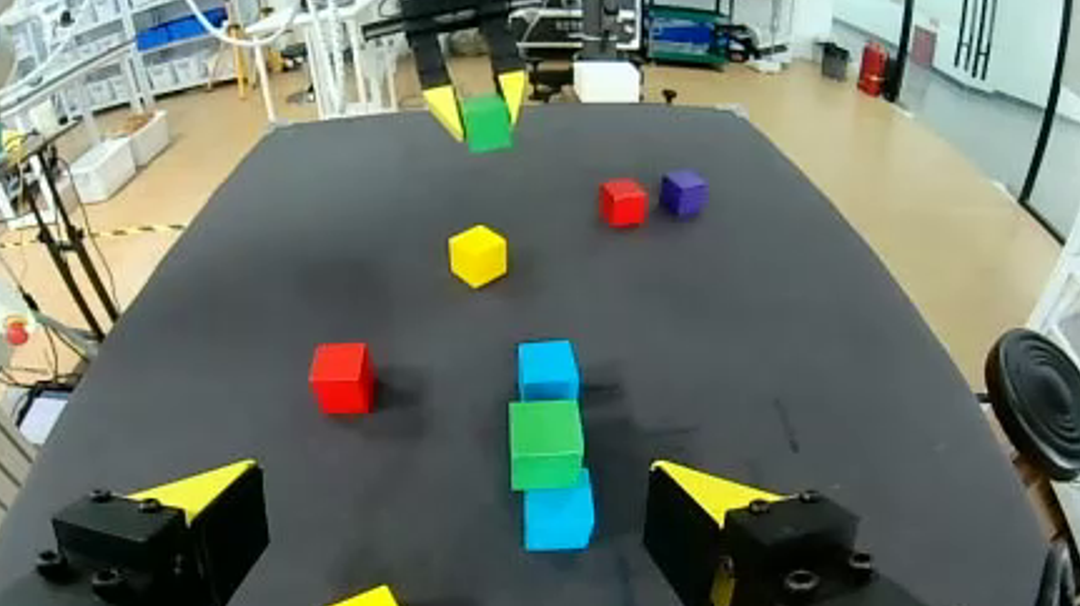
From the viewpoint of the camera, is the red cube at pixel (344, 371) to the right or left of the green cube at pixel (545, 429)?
Left.
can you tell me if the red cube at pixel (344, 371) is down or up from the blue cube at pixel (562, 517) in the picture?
Up.
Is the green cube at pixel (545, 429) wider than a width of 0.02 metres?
Yep.
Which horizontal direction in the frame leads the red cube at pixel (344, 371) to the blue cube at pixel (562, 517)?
Right.
